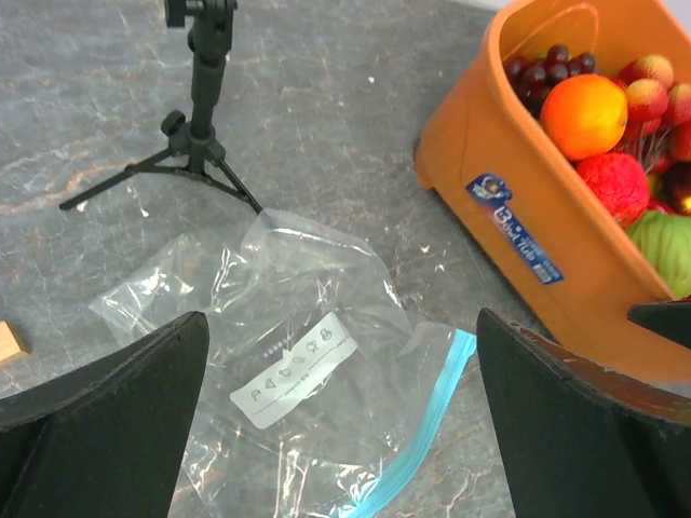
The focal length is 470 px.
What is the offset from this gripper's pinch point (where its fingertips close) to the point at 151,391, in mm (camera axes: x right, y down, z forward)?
(-43, 11, -43)

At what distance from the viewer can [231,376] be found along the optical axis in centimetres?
37.7

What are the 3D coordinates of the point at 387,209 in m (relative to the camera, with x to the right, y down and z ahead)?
(0.042, -0.050, 0.478)

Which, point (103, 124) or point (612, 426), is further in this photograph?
point (103, 124)

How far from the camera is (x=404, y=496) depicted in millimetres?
397

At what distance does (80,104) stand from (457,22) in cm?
46.2

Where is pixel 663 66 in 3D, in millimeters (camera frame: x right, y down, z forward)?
(309, -187, 449)

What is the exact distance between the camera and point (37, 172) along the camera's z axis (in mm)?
372

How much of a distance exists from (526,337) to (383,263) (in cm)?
34.2

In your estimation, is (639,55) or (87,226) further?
(639,55)

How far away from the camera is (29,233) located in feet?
1.17

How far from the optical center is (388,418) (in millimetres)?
413

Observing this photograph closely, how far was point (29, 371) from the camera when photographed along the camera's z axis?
330 millimetres

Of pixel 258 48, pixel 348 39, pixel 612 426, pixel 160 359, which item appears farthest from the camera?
pixel 348 39

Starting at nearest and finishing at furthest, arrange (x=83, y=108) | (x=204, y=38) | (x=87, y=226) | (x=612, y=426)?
(x=612, y=426), (x=204, y=38), (x=87, y=226), (x=83, y=108)

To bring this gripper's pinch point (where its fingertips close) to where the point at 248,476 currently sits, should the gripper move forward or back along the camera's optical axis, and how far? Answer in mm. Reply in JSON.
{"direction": "forward", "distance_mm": 211}

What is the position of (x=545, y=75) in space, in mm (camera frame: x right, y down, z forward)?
(196, -181, 455)

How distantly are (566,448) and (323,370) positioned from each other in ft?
1.07

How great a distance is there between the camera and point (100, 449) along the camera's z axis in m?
0.08

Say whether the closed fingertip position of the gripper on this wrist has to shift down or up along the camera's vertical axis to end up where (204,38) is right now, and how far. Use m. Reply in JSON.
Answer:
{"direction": "up", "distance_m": 0.141}

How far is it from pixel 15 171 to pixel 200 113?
0.17 m

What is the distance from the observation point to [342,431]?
39.5 centimetres

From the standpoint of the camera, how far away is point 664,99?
17.03 inches

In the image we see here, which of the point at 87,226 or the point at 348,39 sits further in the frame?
the point at 348,39

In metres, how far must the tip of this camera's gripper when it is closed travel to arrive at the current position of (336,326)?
0.28

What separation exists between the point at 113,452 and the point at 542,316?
1.527 feet

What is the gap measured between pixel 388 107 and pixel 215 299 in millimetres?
287
